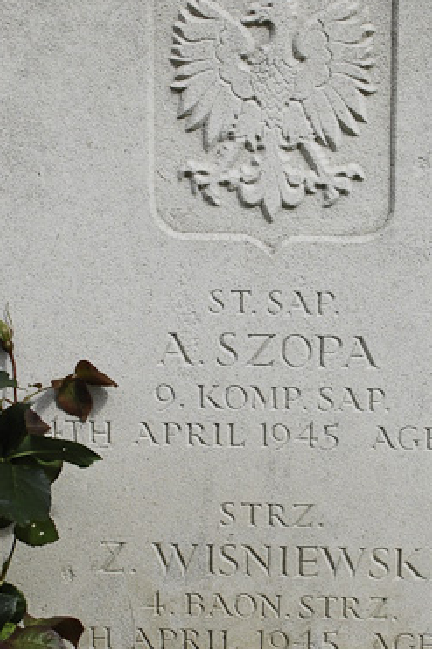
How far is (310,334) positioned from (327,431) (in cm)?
21

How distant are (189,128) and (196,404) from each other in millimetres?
577

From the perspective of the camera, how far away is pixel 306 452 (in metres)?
2.78

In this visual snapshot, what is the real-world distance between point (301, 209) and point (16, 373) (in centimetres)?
68

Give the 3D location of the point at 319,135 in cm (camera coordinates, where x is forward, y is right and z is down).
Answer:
(272, 21, -39)

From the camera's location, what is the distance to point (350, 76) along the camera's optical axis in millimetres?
2691

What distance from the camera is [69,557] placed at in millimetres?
2833

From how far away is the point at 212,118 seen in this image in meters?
2.73

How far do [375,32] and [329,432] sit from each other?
0.83 m

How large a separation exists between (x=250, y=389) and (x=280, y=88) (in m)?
0.63

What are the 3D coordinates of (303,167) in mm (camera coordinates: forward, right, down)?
(2738, 182, -327)

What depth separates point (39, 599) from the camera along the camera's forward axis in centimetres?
284

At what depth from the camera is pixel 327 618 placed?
2.82m

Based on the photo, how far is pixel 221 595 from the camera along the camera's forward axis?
2826 millimetres

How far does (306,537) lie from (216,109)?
0.93 m

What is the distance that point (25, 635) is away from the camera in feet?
7.88

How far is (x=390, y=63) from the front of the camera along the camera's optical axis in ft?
8.80

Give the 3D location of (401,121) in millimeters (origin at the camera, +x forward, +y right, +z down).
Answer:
(2678, 378, -414)
